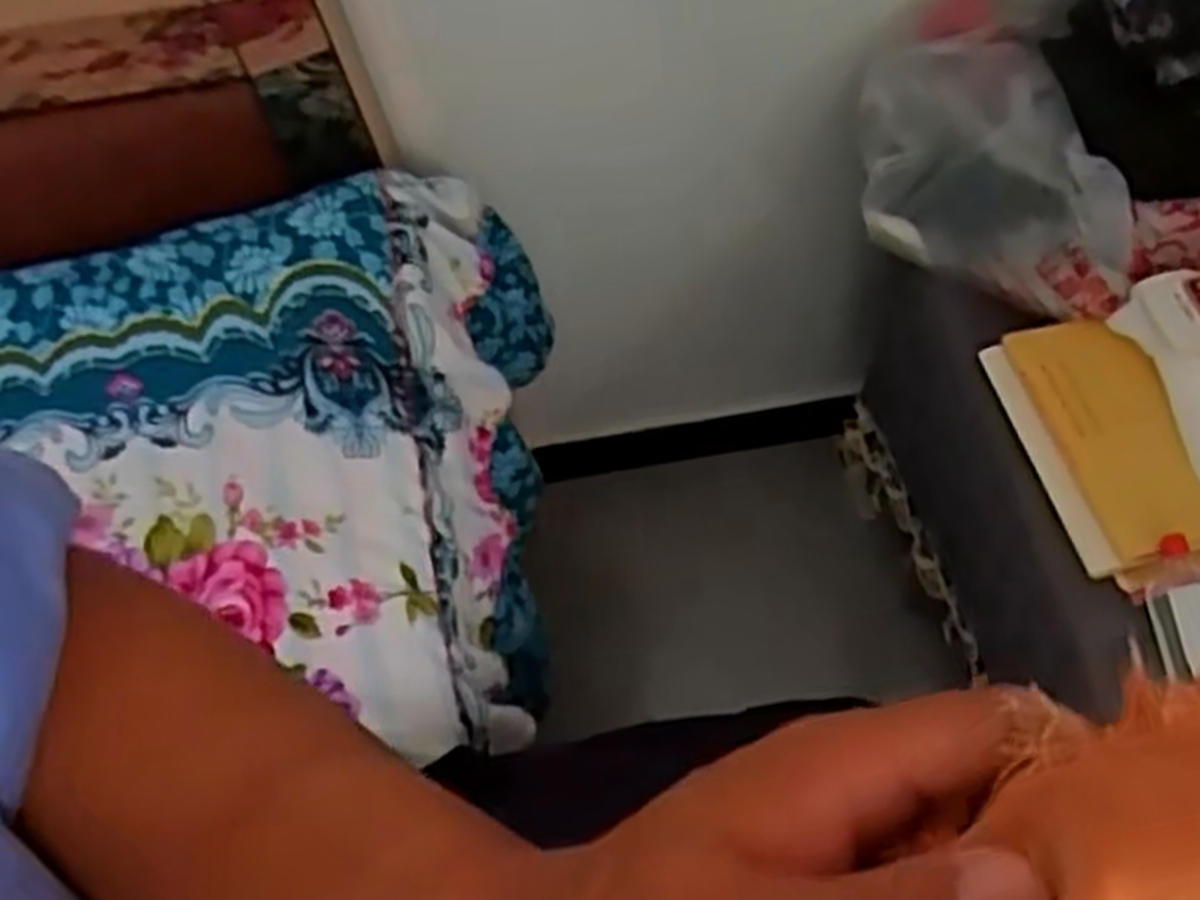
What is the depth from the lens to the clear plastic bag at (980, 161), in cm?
80.5
